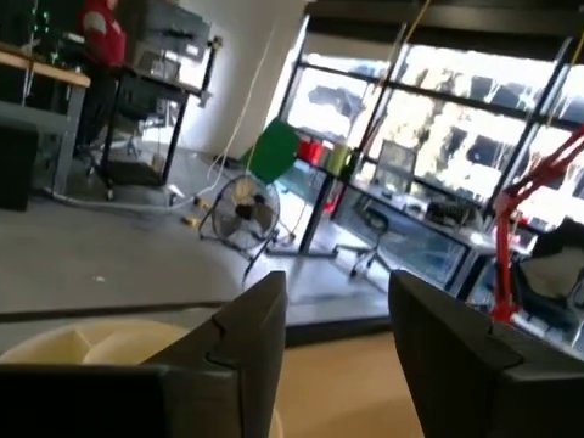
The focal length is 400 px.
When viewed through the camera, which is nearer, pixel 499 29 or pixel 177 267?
pixel 177 267

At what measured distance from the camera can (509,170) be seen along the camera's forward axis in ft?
10.226

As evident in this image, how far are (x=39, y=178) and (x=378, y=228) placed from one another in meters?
2.459

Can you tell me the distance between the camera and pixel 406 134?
3.687m

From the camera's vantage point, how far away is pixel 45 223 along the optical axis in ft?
7.400

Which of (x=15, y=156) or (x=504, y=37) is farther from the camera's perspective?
(x=504, y=37)

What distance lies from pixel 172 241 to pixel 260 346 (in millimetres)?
2689

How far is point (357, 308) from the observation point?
262.4 cm

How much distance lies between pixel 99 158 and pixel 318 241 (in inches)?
75.25

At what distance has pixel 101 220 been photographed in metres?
2.549

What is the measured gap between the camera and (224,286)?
91.24 inches

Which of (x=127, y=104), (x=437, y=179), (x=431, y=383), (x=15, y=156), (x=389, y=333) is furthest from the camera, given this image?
(x=437, y=179)

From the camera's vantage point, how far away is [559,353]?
0.063 metres

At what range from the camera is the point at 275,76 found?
4337 mm

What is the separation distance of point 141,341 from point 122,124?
10.440ft

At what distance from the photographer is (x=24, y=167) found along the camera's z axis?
222.0cm

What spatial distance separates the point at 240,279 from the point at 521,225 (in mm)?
2269

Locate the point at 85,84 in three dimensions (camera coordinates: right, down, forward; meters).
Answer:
(-1.262, -0.822, 2.405)

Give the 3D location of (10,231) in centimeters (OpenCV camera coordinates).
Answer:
(-146.8, 6.7, 203.8)

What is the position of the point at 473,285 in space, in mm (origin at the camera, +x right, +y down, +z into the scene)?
(955, 349, 2054)

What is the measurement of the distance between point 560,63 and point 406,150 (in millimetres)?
1239

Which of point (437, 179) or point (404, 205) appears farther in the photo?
point (437, 179)

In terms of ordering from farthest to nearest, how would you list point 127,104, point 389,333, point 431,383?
point 127,104
point 389,333
point 431,383
